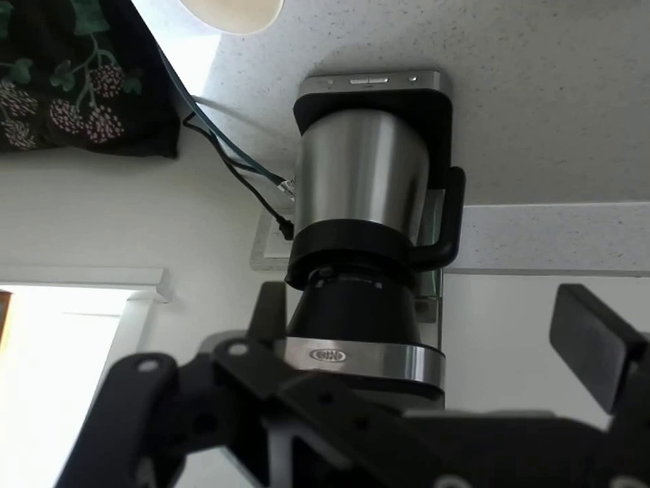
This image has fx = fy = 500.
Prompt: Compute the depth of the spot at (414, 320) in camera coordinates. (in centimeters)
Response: 45.6 cm.

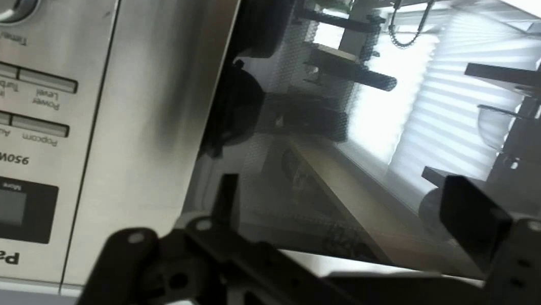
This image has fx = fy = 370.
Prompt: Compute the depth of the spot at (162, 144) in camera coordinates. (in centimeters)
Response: 17.9 cm.

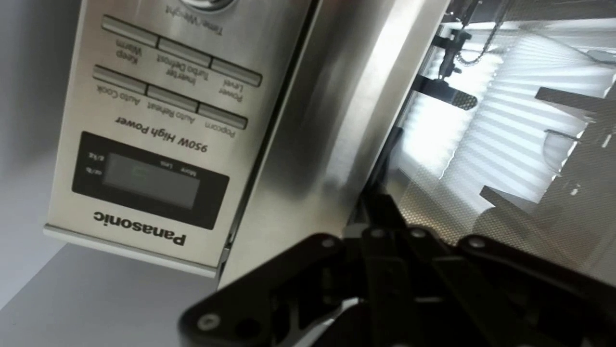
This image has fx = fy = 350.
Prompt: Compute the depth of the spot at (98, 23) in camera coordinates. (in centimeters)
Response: 14.1 cm.

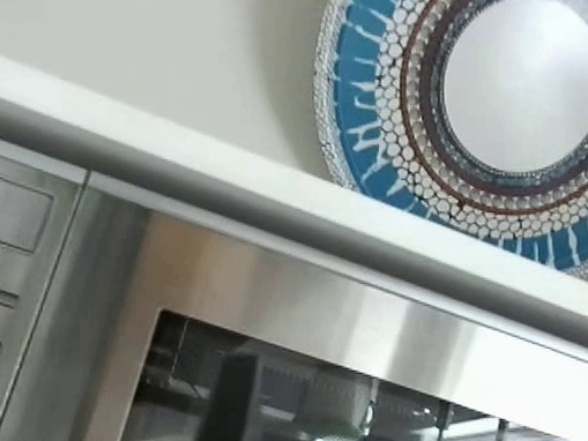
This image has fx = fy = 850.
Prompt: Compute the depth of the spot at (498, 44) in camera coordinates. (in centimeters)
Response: 85.1 cm.

